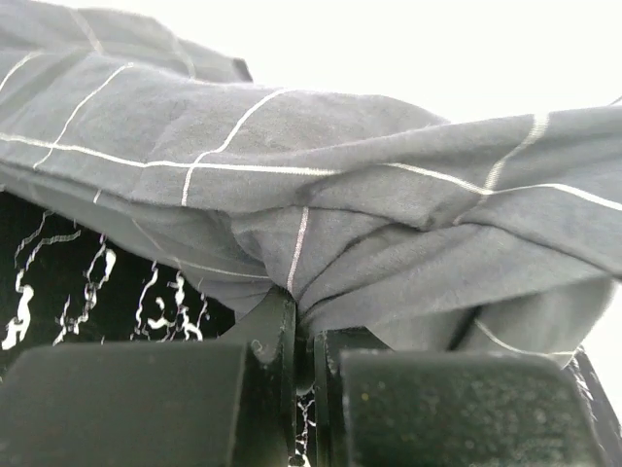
what depth is the spot at 193,21 at
In cm, please. Reply in plain English.
I'd estimate 54.0cm.
I'd like the distance from the camera to the spot at 32,300. In cm, please. Reply in plain English.
That's 32.5cm.
Determine whether the spot at 84,338 is positioned farther from the camera than the spot at 289,75. Answer yes or no.
no
